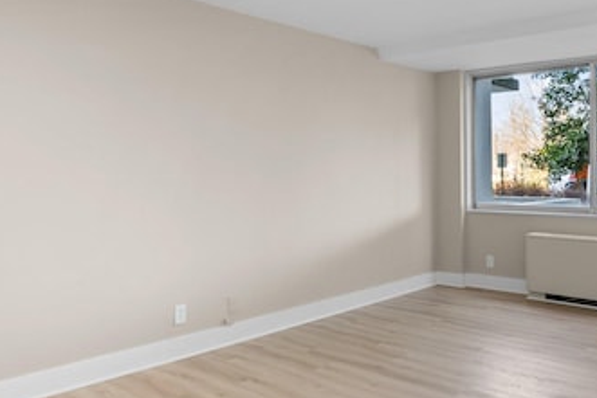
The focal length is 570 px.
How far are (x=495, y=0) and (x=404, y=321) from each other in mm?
2611

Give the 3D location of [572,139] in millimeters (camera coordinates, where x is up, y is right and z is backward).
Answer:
(578, 2668, -5168)

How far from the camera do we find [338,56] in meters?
5.01

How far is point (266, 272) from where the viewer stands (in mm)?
4532

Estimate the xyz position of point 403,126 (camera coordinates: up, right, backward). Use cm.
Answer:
(74, 108, -567)

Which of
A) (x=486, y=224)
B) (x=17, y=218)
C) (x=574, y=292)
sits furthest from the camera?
(x=486, y=224)

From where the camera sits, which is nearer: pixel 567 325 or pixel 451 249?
pixel 567 325

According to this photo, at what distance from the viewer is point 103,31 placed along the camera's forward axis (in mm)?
3648

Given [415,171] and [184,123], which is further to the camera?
[415,171]

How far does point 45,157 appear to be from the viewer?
3458mm

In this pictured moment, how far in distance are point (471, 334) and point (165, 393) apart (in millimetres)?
2190

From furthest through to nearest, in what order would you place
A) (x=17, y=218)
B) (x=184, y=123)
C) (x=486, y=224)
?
1. (x=486, y=224)
2. (x=184, y=123)
3. (x=17, y=218)

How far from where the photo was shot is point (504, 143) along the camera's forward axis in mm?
5750

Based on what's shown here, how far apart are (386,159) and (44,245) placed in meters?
3.11

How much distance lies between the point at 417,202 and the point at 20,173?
3.73 metres

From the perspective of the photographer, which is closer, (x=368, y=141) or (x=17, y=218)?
(x=17, y=218)

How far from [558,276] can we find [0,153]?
4349 mm

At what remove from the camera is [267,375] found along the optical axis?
360 centimetres

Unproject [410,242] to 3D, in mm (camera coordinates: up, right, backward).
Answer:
(-446, 1173, -5823)

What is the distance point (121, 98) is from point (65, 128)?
0.39m

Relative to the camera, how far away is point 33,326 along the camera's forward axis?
11.3 ft

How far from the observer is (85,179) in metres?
3.62

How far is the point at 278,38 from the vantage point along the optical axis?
4.54 metres
